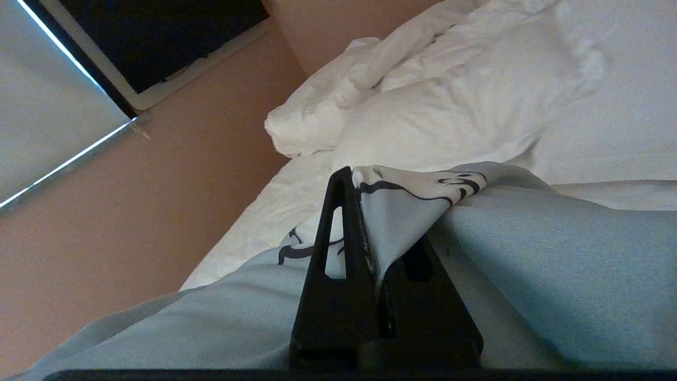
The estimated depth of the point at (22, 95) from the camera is 1.4 m.
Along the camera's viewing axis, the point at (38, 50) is 1.4 m out.
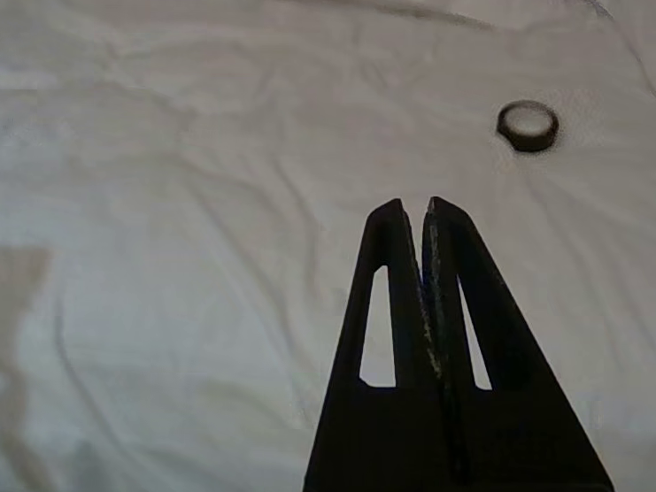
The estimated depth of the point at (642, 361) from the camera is 0.3 m.
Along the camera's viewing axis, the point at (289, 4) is 0.7 m out.
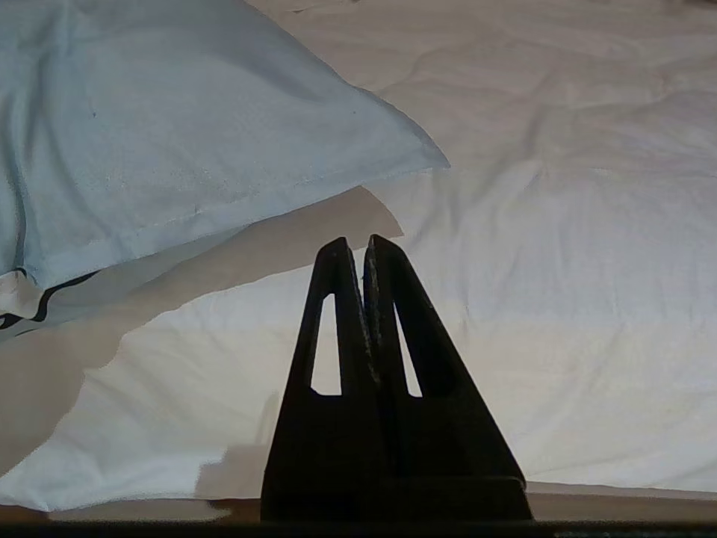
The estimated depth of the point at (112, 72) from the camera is 0.2 m.
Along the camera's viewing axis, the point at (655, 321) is 0.4 m out.
